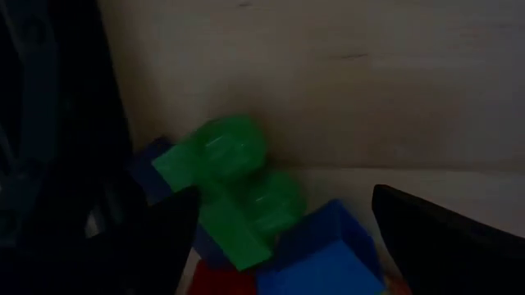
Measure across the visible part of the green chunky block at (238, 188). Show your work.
Physical size ≈ 6.0 cm
Edge pixels: (195, 131), (274, 237)
Apparent size = sqrt((274 - 195)^2 + (237 - 131)^2) = 132 px
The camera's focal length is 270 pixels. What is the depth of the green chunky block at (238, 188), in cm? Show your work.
Depth = focal length * physical size / apparent size = 270 * 6.0 / 132 = 12.3 cm
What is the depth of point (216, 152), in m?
0.112
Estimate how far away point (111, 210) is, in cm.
13.6
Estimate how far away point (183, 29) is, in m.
0.120
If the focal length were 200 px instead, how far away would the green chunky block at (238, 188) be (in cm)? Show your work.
Depth = focal length * physical size / apparent size = 200 * 6.0 / 132 = 9.1 cm
